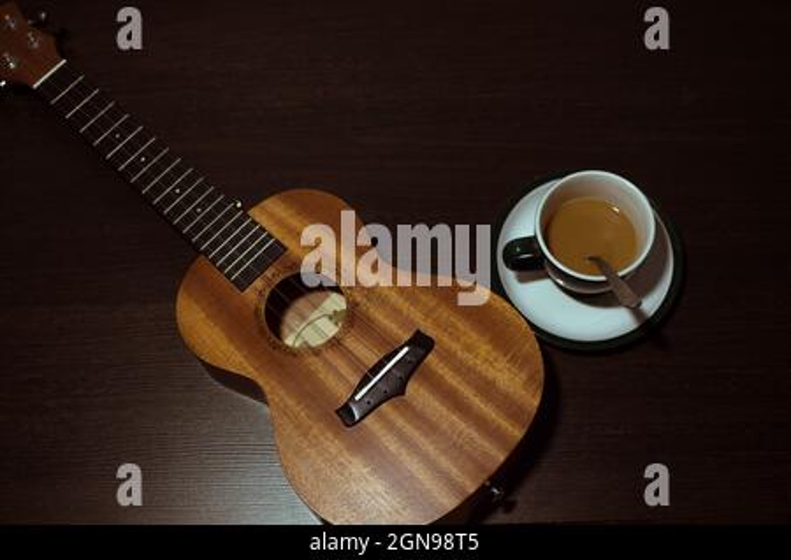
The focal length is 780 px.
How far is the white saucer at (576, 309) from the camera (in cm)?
78.0
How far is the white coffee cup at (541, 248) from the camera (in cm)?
71.0
